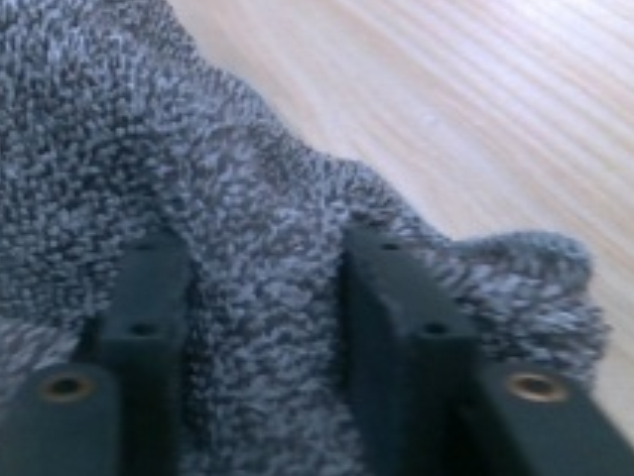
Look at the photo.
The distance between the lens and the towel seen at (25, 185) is 10.6 centimeters.
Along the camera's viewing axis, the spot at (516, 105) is 15.8 centimeters out.
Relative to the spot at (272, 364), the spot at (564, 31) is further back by 8.1 centimeters.
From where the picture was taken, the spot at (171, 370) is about 6.9 centimeters away.
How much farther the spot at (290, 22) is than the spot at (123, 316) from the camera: 10.2 centimeters.
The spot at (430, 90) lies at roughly 16.1 centimeters from the camera.
